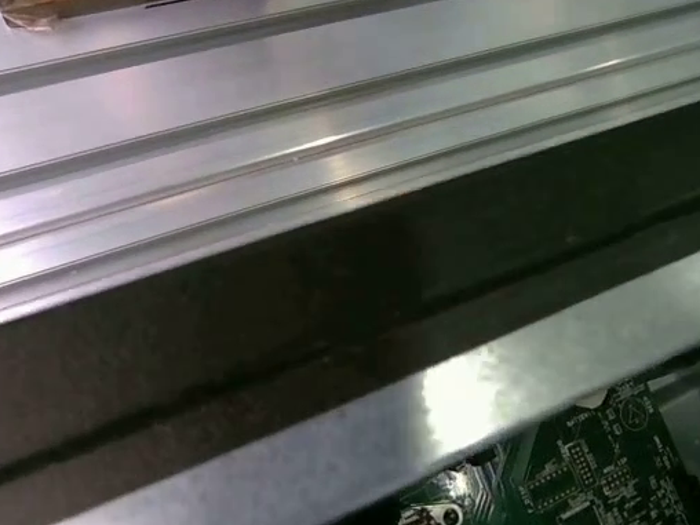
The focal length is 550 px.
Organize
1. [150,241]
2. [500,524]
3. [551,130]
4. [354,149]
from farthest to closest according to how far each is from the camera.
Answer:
[551,130] → [354,149] → [150,241] → [500,524]

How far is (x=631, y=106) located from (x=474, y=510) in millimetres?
212

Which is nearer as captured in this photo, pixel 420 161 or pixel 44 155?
pixel 44 155

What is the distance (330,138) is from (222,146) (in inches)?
1.79

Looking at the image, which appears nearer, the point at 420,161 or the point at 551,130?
the point at 420,161

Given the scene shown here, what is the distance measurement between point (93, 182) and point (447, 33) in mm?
172

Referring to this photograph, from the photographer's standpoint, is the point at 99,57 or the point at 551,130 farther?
the point at 551,130

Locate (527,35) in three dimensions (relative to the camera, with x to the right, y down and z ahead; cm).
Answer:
(8.6, -11.1, 27.5)

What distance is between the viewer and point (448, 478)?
186 mm

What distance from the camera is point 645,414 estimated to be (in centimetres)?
21.2

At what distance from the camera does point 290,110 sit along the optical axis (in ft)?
0.772

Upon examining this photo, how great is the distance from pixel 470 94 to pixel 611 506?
183mm

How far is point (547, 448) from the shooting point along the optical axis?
0.198 meters

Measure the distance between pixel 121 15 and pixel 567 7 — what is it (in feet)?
0.700

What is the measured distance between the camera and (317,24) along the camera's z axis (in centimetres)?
24.8

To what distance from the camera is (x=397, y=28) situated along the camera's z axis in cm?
25.8

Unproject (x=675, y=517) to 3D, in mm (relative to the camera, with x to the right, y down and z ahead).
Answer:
(124, 97, 204)

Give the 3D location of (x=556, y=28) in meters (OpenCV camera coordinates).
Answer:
(0.102, -0.116, 0.281)

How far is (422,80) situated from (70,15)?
0.150m

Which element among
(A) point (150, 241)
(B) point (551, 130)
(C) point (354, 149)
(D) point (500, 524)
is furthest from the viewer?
(B) point (551, 130)

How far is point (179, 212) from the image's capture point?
8.39 inches

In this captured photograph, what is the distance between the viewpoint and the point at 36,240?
0.198 m

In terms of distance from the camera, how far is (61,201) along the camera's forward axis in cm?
20.3
